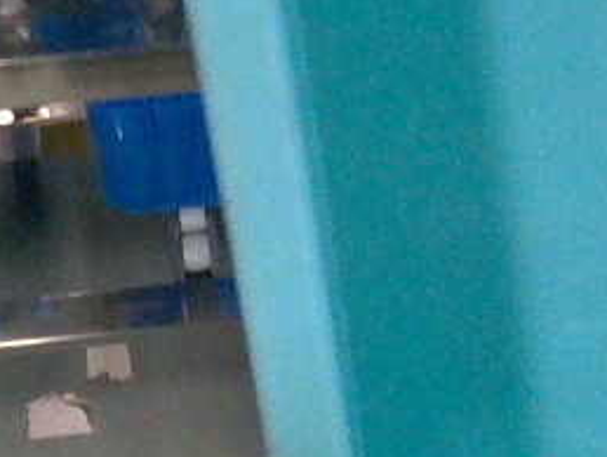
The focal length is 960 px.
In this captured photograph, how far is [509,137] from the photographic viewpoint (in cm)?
14.4

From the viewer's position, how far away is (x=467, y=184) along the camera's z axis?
0.484 feet

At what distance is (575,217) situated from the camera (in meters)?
0.15

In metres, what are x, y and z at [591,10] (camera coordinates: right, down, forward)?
(0.042, -0.031, 0.143)

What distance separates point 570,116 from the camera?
0.472 ft

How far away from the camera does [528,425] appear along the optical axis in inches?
5.98

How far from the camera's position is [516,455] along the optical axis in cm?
15.3

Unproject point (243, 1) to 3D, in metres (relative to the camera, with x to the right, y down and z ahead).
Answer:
(-0.004, -0.014, 0.059)

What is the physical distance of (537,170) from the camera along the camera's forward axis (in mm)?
145

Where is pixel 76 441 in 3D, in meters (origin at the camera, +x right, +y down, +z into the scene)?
(-0.221, 0.207, 0.904)

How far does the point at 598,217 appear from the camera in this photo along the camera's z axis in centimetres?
14.8

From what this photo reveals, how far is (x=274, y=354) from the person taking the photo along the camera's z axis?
0.06 metres
